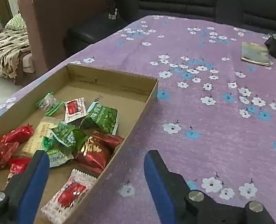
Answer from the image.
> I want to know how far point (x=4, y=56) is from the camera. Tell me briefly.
Estimated at 62.0 inches.
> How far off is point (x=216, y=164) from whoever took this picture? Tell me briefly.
Approximately 10.3 inches.
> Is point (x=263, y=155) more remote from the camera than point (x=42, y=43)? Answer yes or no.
No.
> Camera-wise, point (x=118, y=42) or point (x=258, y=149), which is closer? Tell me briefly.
Looks like point (x=258, y=149).
